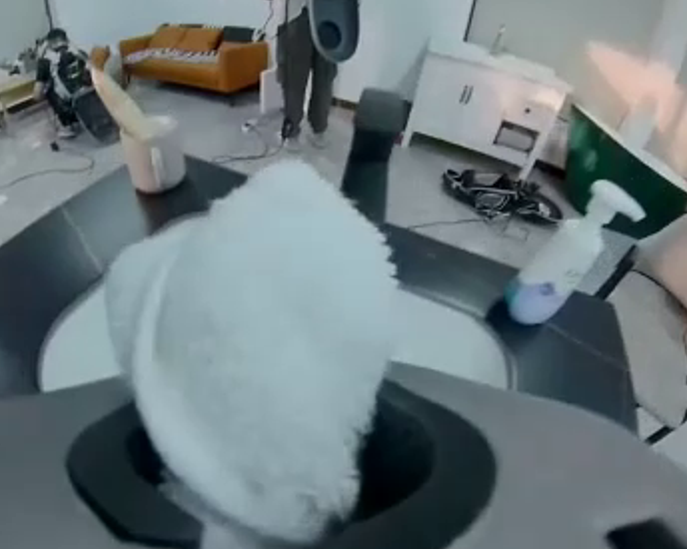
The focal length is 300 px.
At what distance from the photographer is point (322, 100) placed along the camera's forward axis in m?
2.47

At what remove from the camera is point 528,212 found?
2.37 m

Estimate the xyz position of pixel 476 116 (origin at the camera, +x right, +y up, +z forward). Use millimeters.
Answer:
(1311, 1399, 2687)

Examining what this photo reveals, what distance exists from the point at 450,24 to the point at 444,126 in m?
1.18

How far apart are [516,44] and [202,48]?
12.627 feet

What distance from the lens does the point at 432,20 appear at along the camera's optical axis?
2.70 metres

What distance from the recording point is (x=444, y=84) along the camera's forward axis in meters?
2.57

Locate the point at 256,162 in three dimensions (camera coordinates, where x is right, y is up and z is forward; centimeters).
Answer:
(-68.4, 90.7, 232.3)

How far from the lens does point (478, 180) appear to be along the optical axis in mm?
2585

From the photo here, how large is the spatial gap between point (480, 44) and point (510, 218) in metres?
2.05

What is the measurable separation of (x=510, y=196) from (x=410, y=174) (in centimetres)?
81.8

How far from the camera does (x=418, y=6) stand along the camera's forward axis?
2629mm

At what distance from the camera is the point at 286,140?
2.62 metres

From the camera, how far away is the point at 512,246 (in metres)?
2.16
